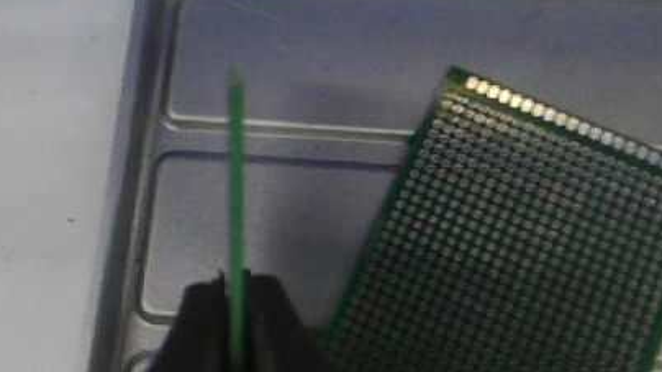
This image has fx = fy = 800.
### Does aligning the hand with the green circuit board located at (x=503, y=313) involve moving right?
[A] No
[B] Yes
B

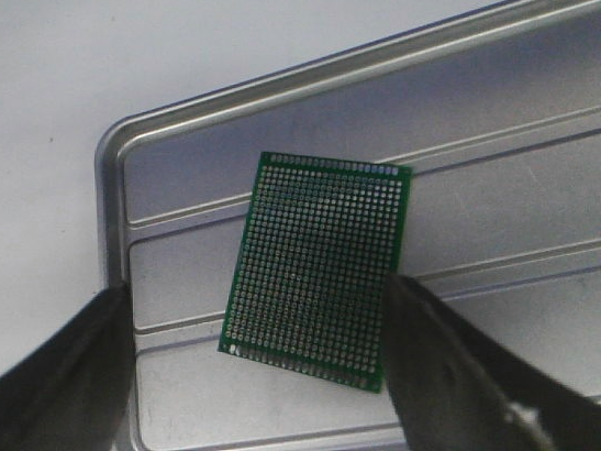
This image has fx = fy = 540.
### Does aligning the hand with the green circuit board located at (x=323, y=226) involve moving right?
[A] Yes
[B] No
A

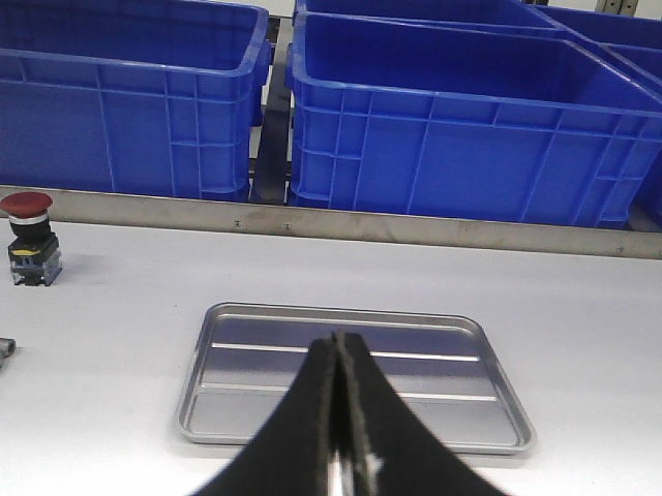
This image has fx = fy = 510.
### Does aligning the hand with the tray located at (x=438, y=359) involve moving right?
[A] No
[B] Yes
B

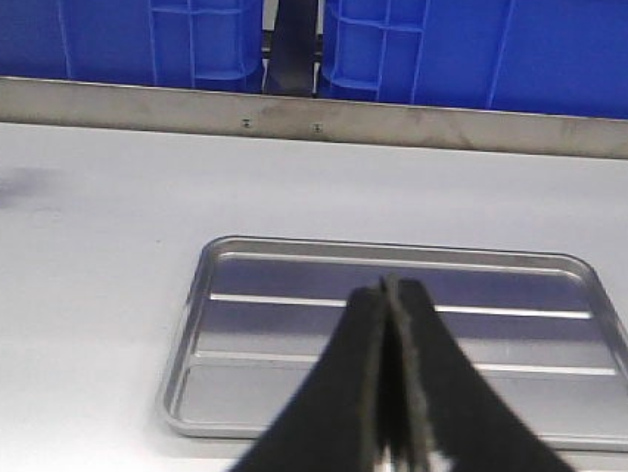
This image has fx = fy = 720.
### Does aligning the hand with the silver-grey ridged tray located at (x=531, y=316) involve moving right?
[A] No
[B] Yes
B

